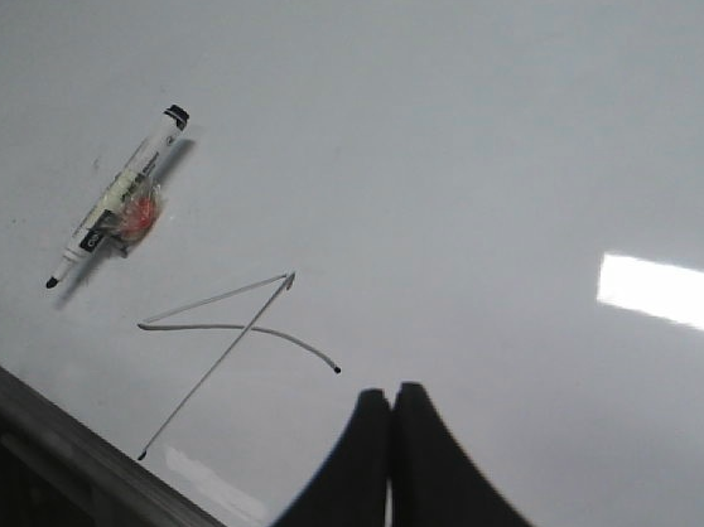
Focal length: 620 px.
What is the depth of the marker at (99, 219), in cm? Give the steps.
Real size: about 13.8 cm
Endpoints: (49, 288), (182, 108)
Size in pixels = sqrt((182 - 49)^2 + (288 - 108)^2) = 224 px
Depth = focal length * real size / size in pixels = 620 * 13.8 / 224 = 38.2 cm
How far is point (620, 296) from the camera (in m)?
0.28
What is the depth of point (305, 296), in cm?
33.4
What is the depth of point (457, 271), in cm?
31.1
